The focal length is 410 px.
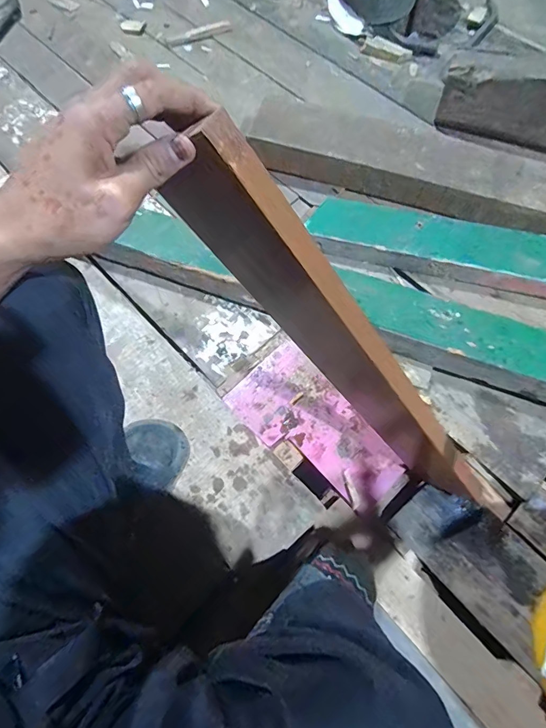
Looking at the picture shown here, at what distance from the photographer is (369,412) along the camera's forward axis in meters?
0.683

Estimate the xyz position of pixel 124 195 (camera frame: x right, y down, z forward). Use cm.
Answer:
(-8.9, -10.1, 24.2)

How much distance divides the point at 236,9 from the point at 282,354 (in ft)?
3.122

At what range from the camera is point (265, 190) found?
0.284 metres

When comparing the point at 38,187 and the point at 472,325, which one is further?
the point at 472,325

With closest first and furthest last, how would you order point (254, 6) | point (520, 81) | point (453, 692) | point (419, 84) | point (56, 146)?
point (56, 146)
point (453, 692)
point (520, 81)
point (419, 84)
point (254, 6)

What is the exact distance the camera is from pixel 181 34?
39.36 inches

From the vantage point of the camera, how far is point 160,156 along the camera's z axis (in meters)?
0.256

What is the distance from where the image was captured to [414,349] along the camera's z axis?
668mm

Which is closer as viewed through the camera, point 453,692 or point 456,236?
point 453,692

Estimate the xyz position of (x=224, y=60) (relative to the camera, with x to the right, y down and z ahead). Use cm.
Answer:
(-11.7, -74.1, 97.3)

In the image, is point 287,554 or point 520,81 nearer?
point 287,554

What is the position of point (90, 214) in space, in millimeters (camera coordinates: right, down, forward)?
(-104, -86, 233)

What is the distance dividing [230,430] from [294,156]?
530mm

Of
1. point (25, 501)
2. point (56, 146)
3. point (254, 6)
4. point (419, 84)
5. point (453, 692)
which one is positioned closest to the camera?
point (56, 146)

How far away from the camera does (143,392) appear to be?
27.70 inches

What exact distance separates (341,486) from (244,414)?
0.623 feet

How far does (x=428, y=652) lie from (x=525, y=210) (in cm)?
70.5

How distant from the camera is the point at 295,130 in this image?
78.0 centimetres

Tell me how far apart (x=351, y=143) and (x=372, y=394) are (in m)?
0.483

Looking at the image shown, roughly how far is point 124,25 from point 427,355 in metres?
1.121

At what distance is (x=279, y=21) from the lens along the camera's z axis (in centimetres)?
99.7

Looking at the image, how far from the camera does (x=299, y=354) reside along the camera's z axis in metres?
0.722
